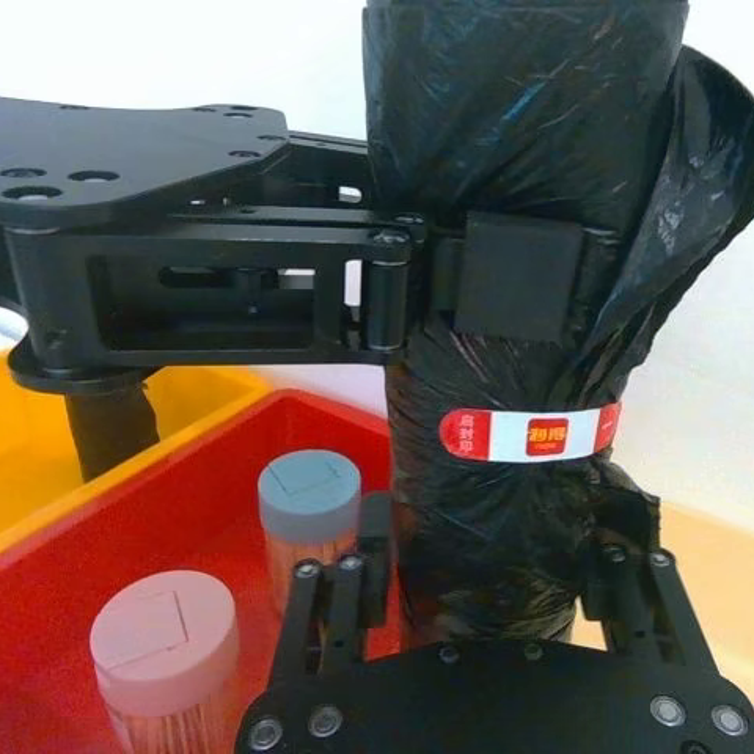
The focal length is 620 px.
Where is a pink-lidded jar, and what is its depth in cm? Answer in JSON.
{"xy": [164, 636], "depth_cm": 22.2}
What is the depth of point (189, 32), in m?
0.358
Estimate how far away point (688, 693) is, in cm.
10.3
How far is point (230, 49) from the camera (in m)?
0.350
